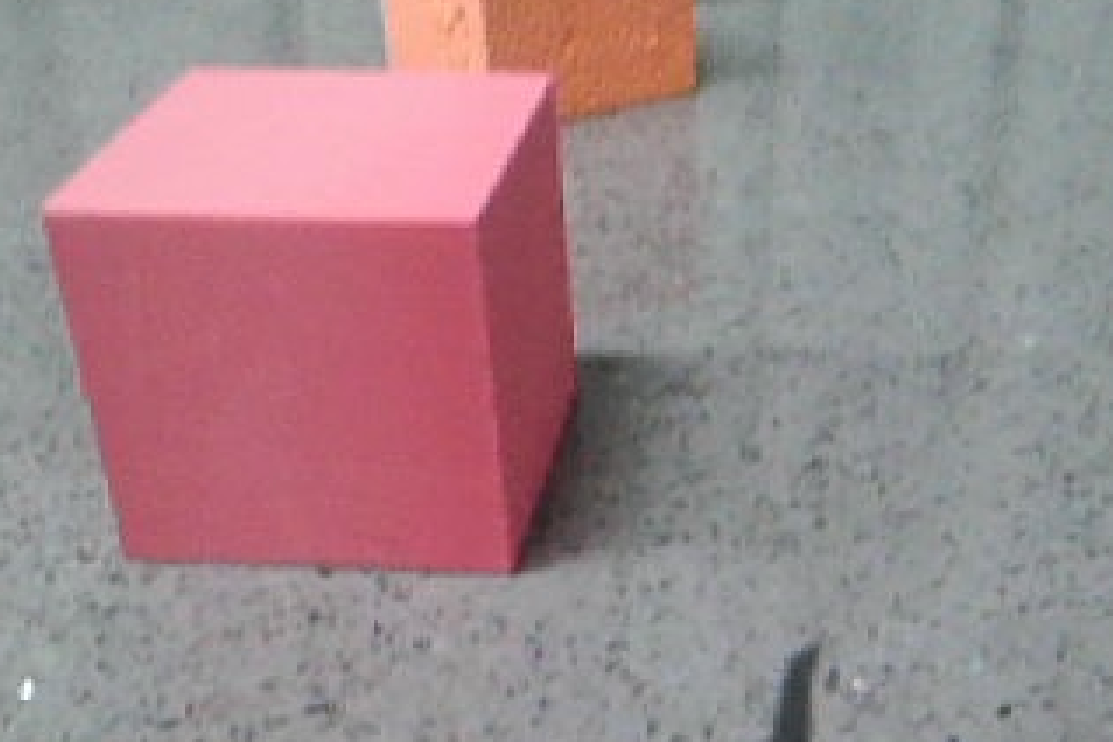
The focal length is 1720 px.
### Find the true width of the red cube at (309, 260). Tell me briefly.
Approximately 8.1 centimeters.

